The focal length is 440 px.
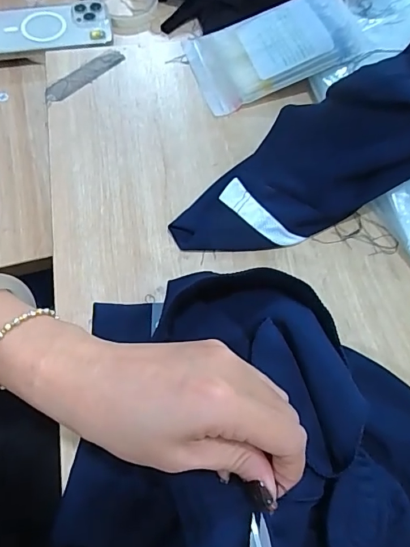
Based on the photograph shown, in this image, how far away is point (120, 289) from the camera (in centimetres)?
37.9

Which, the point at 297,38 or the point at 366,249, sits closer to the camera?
the point at 366,249

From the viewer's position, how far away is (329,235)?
41.1cm

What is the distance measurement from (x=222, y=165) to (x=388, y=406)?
0.263 metres

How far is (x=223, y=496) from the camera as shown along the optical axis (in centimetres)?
24.1

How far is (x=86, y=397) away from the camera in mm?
208

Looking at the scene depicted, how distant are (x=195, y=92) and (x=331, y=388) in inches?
13.64

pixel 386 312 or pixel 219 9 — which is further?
pixel 219 9

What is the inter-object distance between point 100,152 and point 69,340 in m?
0.263

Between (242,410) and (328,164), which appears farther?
(328,164)

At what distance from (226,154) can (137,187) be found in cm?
9.7

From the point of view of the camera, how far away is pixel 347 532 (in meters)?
0.263

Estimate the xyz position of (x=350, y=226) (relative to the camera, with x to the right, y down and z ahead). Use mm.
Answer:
(137, -44, 414)

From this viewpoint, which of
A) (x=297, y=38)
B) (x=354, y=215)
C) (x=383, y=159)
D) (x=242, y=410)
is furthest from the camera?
(x=297, y=38)

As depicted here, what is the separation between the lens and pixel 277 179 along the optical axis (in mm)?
409

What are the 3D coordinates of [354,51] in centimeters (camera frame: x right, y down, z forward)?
(15.4, -22.8, 45.5)

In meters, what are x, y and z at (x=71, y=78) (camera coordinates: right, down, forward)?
(-0.144, -0.210, 0.475)

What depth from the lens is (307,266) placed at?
1.296ft

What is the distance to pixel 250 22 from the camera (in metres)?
0.502

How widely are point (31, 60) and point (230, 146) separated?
0.283 meters

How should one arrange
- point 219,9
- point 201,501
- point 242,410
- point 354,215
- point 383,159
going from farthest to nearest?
point 219,9 → point 354,215 → point 383,159 → point 201,501 → point 242,410

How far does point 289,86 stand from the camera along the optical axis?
1.536 feet

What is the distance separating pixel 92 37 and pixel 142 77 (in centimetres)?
11.1
